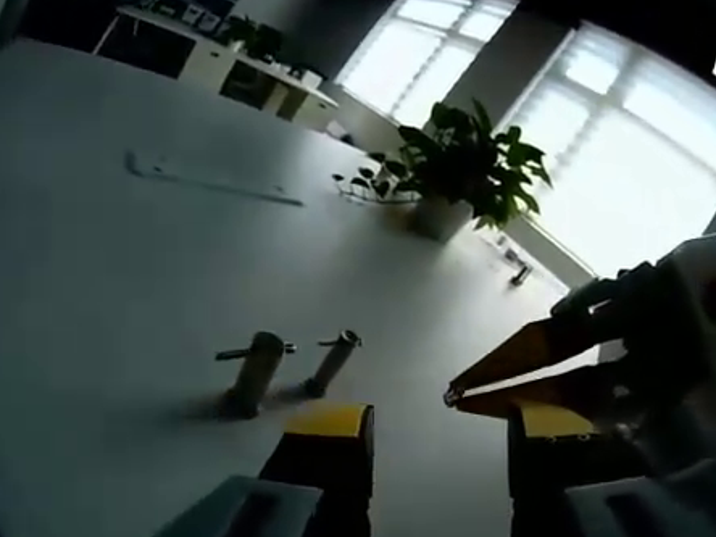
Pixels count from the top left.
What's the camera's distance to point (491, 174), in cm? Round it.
Around 76 cm.
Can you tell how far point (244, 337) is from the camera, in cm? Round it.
Around 27 cm.
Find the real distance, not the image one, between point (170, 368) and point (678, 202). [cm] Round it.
Around 268 cm.
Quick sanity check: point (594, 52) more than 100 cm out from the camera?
Yes.
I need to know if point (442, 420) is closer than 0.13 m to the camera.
No.
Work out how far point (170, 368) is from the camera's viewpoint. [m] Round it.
Around 0.20 m.
